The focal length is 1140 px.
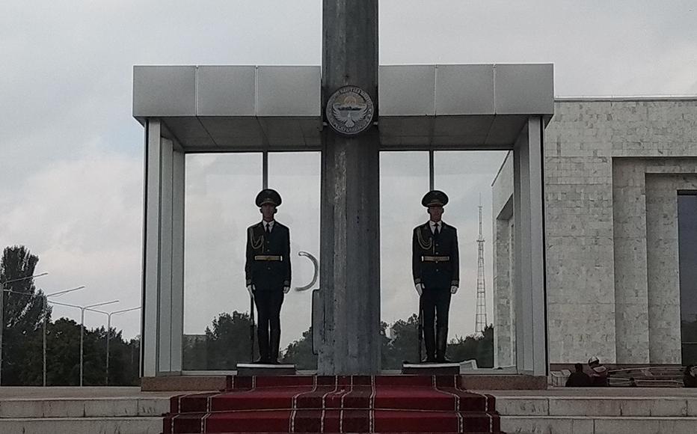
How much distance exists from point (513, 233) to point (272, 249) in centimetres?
245

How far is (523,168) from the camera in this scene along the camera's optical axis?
11.0 meters

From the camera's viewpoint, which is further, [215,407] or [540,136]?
[540,136]

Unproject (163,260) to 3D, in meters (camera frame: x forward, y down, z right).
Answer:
(10.67, 0.40, -1.74)

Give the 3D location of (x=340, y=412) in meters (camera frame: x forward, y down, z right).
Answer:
(7.54, 1.30, -0.05)

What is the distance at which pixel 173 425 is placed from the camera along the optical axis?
24.6 feet

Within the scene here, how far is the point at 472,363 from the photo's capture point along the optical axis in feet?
37.3

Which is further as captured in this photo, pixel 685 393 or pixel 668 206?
pixel 668 206

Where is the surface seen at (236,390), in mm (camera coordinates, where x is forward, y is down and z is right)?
(8969, 1366, -882)

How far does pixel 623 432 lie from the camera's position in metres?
7.36

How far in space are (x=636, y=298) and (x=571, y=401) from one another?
2447 cm

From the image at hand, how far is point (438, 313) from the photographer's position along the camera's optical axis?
10445mm

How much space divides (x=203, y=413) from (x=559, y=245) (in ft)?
80.5

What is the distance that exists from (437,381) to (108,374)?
1594 inches

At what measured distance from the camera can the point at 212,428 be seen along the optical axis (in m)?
7.41

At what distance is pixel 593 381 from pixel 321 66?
533 centimetres

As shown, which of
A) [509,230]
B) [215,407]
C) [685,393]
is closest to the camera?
[215,407]

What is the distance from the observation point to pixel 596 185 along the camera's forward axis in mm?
31375

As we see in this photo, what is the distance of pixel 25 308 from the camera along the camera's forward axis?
203ft

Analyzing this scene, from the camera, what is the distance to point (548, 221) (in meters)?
31.1

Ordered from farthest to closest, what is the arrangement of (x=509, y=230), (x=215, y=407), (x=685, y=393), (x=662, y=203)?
(x=662, y=203) → (x=509, y=230) → (x=685, y=393) → (x=215, y=407)

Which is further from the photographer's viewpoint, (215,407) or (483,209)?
(483,209)

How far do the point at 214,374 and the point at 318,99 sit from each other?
9.38ft
